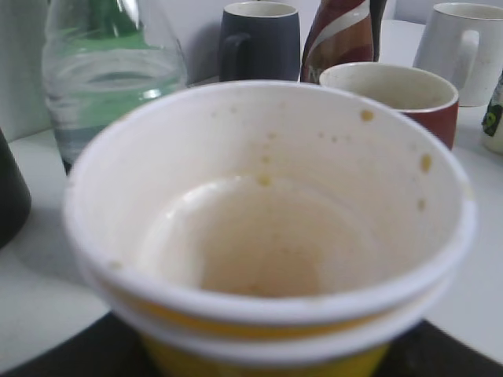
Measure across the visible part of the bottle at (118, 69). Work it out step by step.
Physical size ≈ 5.6 cm
Edge pixels: (45, 90), (180, 52)
Apparent size = √((180 - 45)² + (90 - 52)²) = 140 px
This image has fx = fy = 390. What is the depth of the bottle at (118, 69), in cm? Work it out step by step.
Depth = focal length × physical size / apparent size = 390 × 5.6 / 140 = 15.6 cm
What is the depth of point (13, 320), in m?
0.184
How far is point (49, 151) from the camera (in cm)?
31.9
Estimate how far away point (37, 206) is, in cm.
25.7
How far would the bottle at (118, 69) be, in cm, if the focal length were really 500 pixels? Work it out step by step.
Depth = focal length × physical size / apparent size = 500 × 5.6 / 140 = 20.0 cm
